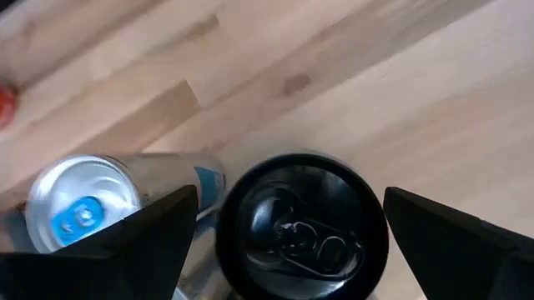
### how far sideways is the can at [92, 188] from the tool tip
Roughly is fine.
89 mm to the left

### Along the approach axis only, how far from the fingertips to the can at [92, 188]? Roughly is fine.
about 8 mm

